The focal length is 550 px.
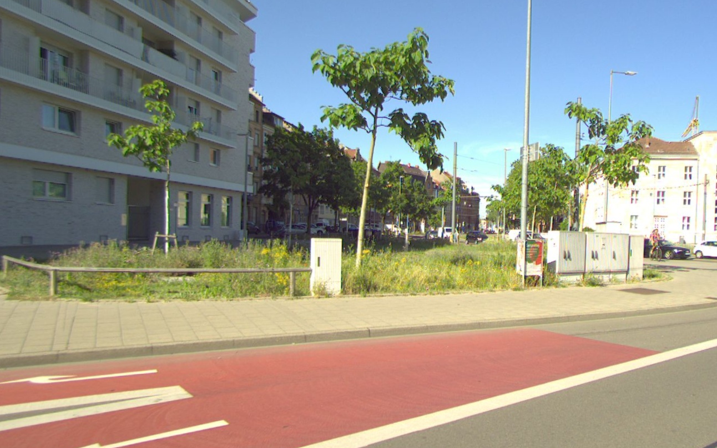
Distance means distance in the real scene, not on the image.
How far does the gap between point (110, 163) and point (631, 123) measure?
2571 centimetres

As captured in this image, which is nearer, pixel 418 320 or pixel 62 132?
pixel 418 320

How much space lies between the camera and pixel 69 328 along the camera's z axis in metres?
7.69

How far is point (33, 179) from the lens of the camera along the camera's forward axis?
89.6 feet

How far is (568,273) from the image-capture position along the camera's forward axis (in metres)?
14.3

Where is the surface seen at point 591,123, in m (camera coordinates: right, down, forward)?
(8.26, -3.42, 18.87)

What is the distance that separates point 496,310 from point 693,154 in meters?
79.8

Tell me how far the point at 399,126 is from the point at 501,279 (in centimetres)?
444

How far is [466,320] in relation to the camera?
8.98m

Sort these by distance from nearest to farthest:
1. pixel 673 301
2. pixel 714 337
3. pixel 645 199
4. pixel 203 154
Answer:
pixel 714 337
pixel 673 301
pixel 203 154
pixel 645 199

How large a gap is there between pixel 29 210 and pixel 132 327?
22302 millimetres

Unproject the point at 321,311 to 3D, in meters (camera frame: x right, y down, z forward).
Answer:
(-0.60, 1.41, 9.35)

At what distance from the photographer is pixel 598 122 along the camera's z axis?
1915cm

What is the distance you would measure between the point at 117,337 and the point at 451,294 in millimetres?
6537

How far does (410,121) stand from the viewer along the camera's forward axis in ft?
47.4

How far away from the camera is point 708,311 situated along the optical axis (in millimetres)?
10615

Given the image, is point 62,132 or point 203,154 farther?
point 203,154

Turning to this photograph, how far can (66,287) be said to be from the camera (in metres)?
11.1

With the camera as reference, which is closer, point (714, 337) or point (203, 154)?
point (714, 337)

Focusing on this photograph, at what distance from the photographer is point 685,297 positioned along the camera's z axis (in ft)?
39.3

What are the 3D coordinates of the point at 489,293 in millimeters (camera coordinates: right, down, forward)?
(2842, 1450, 11630)

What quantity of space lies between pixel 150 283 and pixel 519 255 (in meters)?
8.71

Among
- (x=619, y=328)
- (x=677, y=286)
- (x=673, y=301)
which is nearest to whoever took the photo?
(x=619, y=328)
